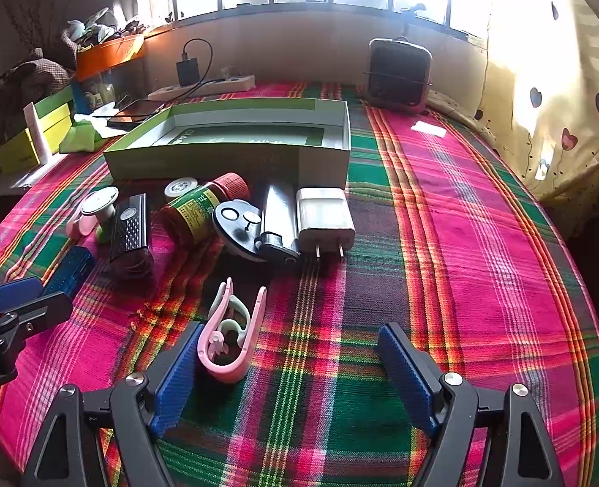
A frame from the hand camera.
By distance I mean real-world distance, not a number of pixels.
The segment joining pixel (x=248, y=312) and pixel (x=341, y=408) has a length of 6.2 cm.
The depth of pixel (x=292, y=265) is 14.9 cm.
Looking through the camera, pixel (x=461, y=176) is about 24.0 cm away.
